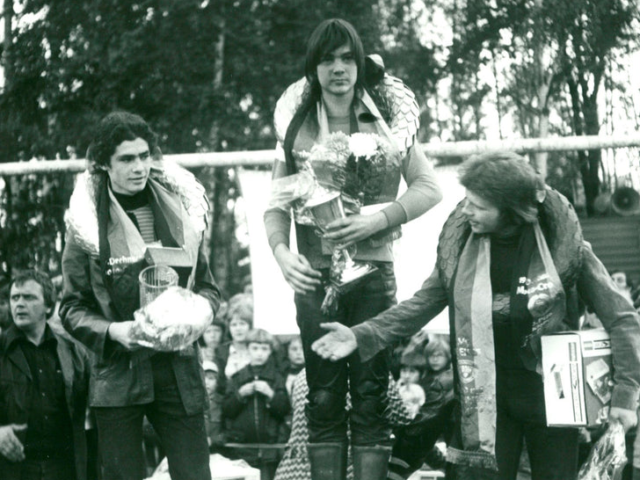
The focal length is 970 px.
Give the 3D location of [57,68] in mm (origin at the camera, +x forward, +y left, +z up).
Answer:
(5856, 1576, 1032)

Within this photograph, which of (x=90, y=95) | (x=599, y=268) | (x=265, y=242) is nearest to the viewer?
(x=599, y=268)

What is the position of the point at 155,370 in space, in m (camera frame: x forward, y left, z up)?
(3.52, 0.60, -0.47)

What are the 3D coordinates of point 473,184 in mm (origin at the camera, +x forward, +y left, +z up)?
(3280, -518, 189)

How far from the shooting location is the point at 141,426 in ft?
11.7

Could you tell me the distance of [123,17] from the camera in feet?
20.9

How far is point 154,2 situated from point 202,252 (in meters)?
3.21

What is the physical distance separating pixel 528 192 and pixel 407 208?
0.52 metres

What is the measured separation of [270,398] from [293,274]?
82.3 inches

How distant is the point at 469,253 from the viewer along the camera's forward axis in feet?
11.1

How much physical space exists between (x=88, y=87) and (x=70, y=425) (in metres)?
3.11

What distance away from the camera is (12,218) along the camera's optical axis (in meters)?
5.68

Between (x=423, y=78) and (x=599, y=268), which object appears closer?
(x=599, y=268)

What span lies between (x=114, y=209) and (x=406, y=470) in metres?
1.53

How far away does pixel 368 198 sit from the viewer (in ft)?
11.9

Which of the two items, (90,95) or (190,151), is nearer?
(90,95)

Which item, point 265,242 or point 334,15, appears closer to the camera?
point 265,242

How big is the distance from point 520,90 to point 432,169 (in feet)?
7.03

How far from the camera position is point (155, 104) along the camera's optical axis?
26.1 feet

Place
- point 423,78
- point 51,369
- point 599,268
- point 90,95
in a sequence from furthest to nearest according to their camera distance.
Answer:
point 423,78 > point 90,95 > point 51,369 > point 599,268

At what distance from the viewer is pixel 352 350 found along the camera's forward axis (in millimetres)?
3378

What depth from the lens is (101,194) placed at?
3.65 m

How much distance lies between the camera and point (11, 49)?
5232 mm
